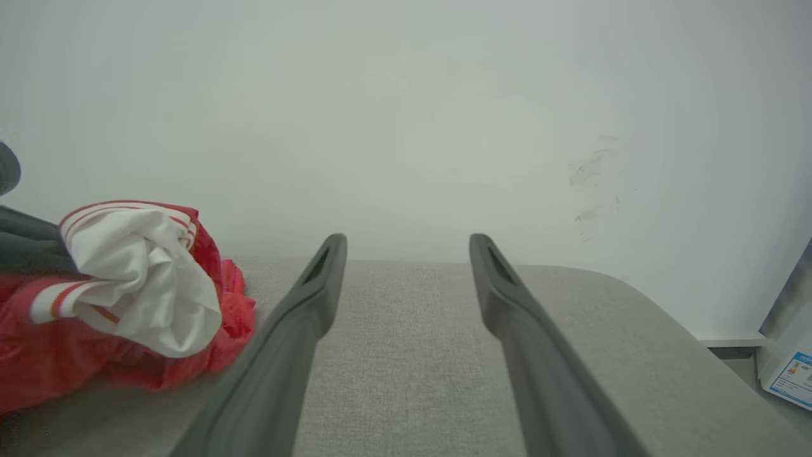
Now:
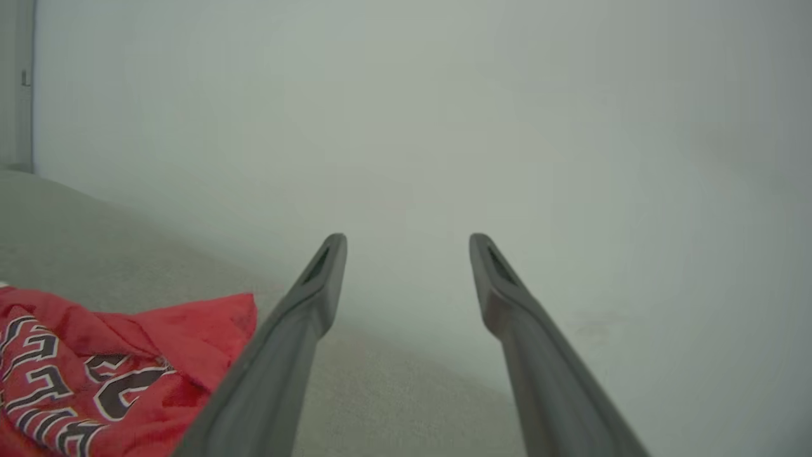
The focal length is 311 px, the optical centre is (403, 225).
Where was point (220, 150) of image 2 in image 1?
[143, 146]
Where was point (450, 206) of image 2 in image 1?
[403, 105]
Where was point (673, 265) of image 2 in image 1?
[644, 78]
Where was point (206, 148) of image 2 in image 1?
[128, 150]
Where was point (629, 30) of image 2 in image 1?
out of view
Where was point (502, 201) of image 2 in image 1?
[453, 78]
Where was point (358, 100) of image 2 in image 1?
[260, 27]
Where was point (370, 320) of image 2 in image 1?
[373, 256]
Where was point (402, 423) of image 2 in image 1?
[432, 315]
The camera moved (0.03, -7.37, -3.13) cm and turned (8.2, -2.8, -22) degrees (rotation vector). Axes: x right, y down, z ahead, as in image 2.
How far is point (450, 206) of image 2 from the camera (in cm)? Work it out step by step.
Match in image 1: (403, 105)
Lens distortion: small
With the camera's turn undone = (403, 105) rotated by (-8.2, 2.8, 22) degrees = (453, 163)
Parallax in y = 163 - 206 = -43 px
Pixels from centre = 163 - 225 = -62 px
Depth = (focal length × move down - pixels from centre × move ahead) / parallax = (311 × (-7.37) - (-62) × (-3.13)) / (-43) = (-2292.07 - 194.06) / (-43) = -2486.13 / (-43) = 57.8 cm
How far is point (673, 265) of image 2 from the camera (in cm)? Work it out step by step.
Match in image 1: (644, 78)
Lens distortion: too large to triangulate
Depth ≈ 53.5 cm
